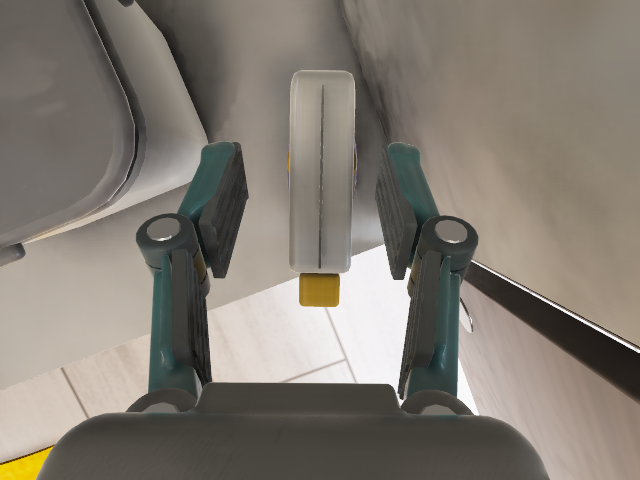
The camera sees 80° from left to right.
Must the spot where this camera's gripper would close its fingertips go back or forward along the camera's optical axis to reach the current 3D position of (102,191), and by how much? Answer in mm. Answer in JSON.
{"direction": "forward", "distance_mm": 30}

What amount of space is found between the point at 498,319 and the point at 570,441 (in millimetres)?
66

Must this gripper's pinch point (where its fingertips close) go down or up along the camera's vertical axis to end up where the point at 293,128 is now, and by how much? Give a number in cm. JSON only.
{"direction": "up", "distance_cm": 2.4}

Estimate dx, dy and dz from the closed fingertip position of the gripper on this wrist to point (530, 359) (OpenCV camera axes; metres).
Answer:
(0.111, 0.079, 0.062)

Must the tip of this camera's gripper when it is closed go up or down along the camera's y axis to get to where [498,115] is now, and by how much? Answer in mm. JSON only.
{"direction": "up", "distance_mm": 29}

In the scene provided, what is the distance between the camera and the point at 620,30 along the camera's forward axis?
80mm

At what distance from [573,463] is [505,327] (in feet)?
0.234

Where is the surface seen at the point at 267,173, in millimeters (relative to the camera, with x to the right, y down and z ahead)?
(-49, -63, 361)

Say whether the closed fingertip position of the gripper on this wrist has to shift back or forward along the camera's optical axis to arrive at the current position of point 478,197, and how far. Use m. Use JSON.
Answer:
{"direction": "forward", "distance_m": 0.056}

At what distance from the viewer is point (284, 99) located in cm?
35.0

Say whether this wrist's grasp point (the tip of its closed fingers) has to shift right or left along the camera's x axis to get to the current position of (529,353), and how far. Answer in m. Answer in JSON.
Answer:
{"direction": "right", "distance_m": 0.110}

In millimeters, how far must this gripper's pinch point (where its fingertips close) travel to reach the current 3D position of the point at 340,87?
40

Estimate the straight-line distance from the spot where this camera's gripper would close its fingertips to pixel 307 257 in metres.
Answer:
0.025

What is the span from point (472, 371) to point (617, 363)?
0.781 ft

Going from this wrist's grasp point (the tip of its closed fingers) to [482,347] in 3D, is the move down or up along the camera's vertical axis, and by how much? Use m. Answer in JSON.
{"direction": "down", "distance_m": 0.097}

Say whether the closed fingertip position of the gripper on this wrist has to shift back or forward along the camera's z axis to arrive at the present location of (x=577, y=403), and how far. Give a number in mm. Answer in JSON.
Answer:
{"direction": "forward", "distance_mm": 27}

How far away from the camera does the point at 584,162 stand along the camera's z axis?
106mm

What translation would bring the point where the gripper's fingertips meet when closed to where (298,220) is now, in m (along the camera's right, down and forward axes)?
(-0.005, 0.010, 0.007)

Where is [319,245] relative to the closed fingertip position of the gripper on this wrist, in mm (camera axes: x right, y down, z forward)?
(3, 19, 7)

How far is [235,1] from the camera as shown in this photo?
33.8 centimetres
